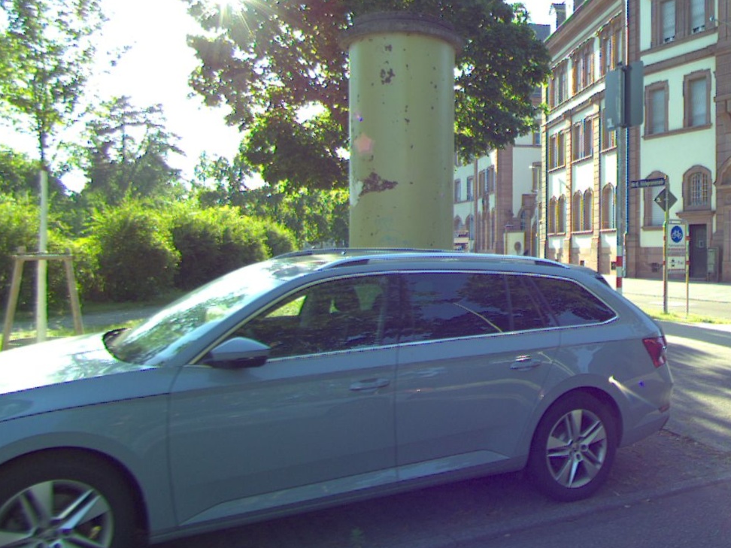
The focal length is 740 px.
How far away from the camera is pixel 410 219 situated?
924cm

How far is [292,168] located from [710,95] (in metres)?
21.7

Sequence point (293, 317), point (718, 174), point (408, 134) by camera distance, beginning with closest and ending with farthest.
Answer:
point (293, 317)
point (408, 134)
point (718, 174)

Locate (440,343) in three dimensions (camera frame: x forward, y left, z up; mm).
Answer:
(4174, -427, -377)

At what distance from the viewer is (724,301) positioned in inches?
743

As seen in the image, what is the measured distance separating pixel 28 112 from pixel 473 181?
69.9 m

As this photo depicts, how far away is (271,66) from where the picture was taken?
19045mm

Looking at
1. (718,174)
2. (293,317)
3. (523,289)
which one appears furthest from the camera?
(718,174)

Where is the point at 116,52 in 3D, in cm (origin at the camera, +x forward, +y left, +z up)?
(1065, 330, 290)

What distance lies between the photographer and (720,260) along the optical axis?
1152 inches

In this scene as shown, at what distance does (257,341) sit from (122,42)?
26.8ft

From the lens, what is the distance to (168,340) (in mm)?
3668

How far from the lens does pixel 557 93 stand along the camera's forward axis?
48.3 meters

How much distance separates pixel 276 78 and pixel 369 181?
379 inches

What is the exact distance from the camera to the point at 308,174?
17705 mm

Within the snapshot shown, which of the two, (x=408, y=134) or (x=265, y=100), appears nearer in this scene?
(x=408, y=134)

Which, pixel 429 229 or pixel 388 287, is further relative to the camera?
pixel 429 229

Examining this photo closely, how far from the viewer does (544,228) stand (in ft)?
168

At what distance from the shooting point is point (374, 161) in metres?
9.29

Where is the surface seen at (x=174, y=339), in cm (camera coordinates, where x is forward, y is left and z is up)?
(378, 89, -30)

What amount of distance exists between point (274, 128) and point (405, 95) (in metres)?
7.26

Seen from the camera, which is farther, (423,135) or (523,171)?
(523,171)

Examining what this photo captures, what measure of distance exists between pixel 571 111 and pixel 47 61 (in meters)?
39.7
